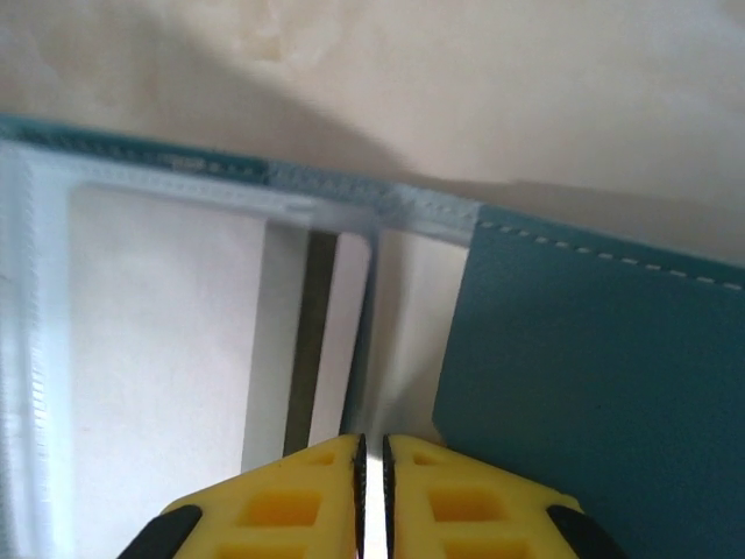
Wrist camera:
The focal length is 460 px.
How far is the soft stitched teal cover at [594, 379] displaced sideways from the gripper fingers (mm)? The lateral move that lines the hand up with the soft stitched teal cover at [594, 379] is 33 mm to the right.
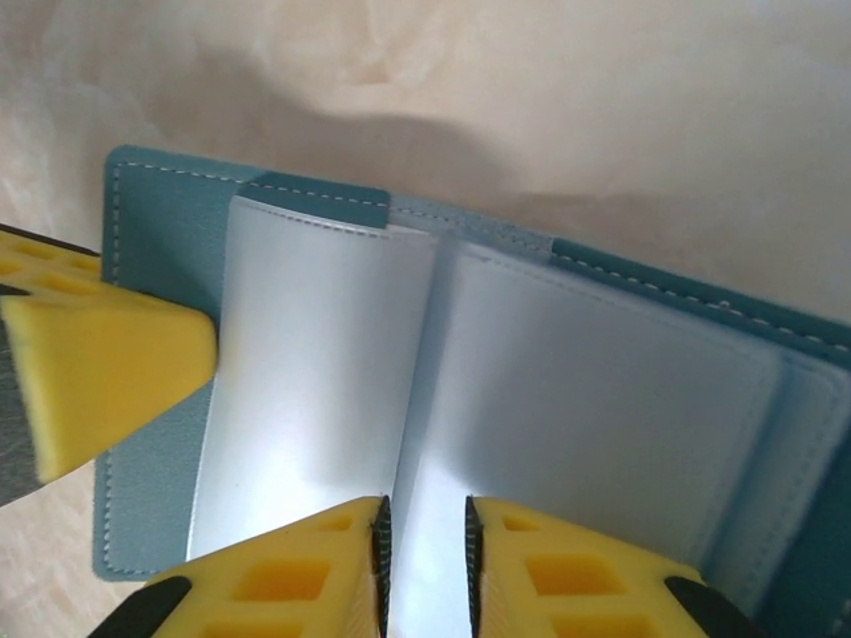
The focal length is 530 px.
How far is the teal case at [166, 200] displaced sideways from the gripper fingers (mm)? The lateral move that lines the hand up with the teal case at [166, 200] is 54 mm to the left.
